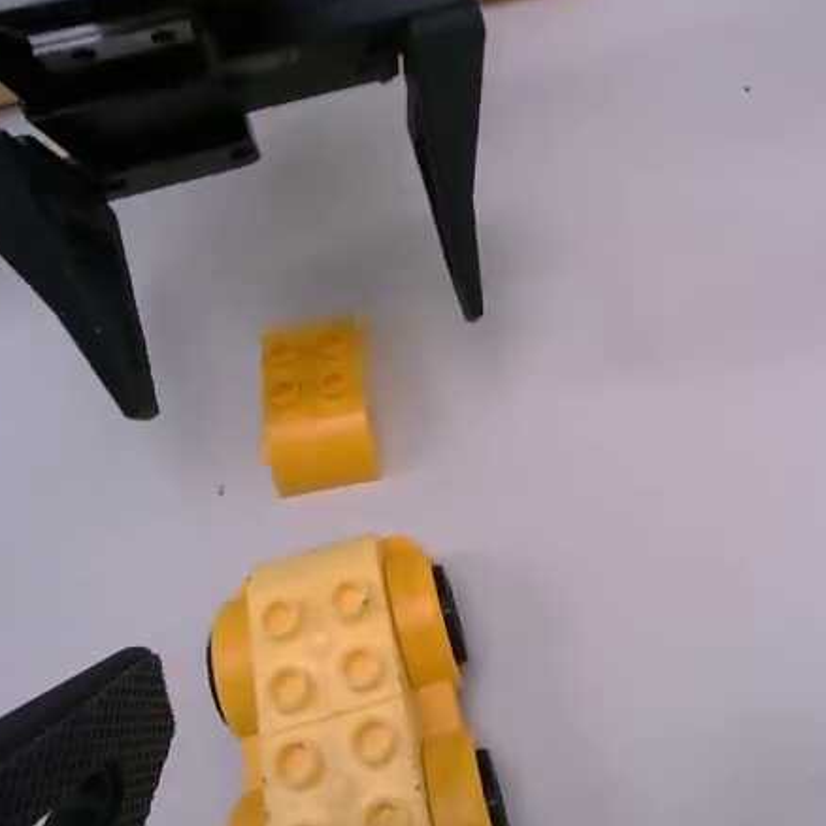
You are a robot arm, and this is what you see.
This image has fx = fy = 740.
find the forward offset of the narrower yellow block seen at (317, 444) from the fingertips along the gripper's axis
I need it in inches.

about 5.0 in

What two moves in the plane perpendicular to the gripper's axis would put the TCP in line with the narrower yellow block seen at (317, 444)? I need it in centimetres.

left: 6.1 cm, down: 3.3 cm

